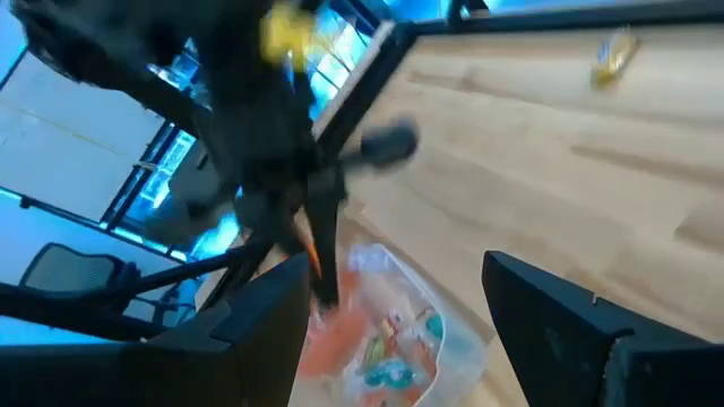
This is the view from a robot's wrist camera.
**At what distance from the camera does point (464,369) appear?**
32.4 centimetres

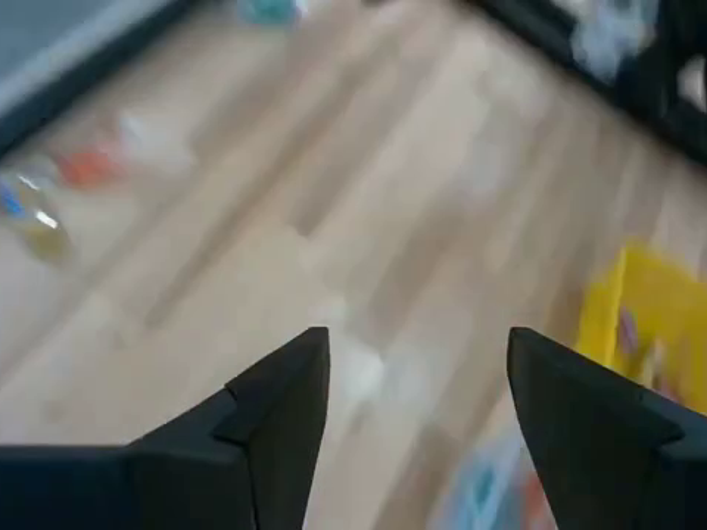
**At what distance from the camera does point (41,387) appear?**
27.4 centimetres

